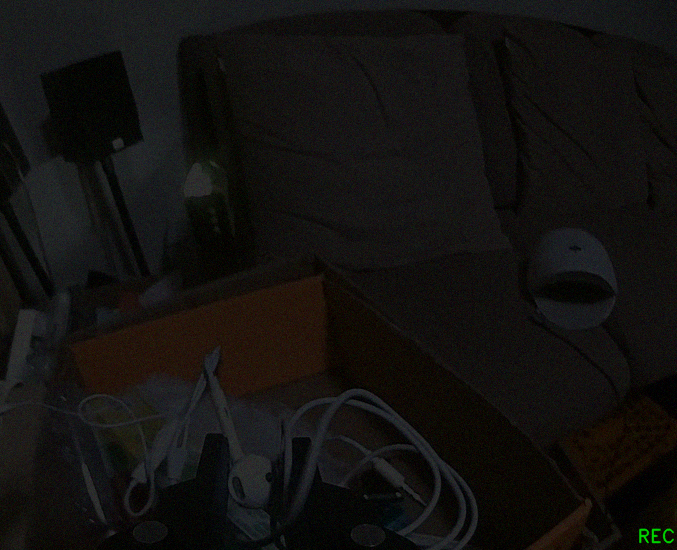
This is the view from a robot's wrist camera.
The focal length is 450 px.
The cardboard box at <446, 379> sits 267 mm from the camera.
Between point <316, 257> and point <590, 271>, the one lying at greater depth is point <590, 271>.
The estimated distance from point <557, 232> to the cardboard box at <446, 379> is 630 mm.
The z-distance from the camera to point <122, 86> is 803 mm.
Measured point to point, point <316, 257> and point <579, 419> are 496 mm apart.
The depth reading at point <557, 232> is 771 mm.
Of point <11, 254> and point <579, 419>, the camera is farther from point <11, 254>.
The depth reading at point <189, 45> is 933 mm.
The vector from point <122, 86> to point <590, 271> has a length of 940 mm.
